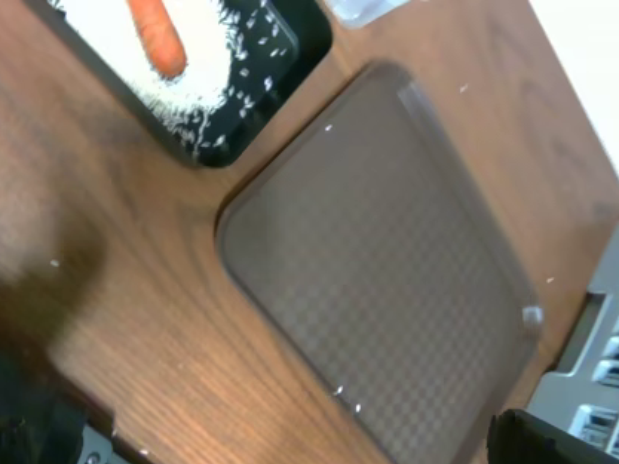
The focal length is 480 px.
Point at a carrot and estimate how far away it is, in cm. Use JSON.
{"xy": [162, 45], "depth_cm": 35.0}
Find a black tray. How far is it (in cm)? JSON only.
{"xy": [305, 36], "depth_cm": 43.4}
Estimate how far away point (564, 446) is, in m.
0.07
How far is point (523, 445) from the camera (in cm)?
8.4
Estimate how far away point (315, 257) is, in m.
0.45
